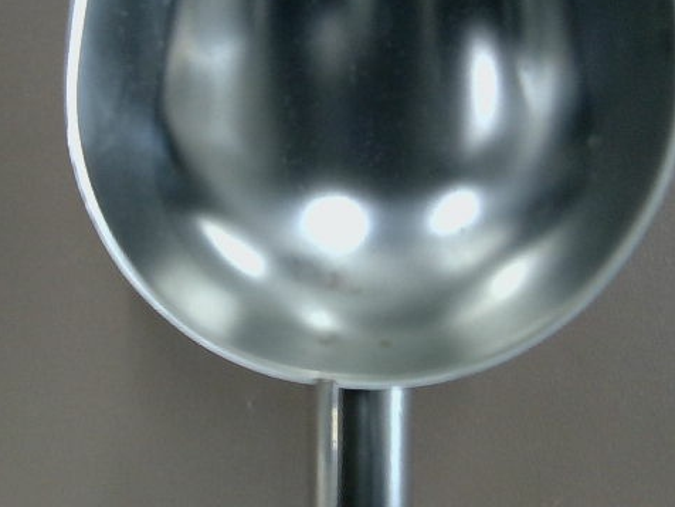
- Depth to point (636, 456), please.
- That's 19.0 centimeters.
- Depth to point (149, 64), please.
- That's 13.5 centimeters.
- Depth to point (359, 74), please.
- That's 14.2 centimeters.
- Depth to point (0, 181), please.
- That's 17.6 centimeters.
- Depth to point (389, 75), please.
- That's 14.2 centimeters.
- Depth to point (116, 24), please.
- That's 13.1 centimeters.
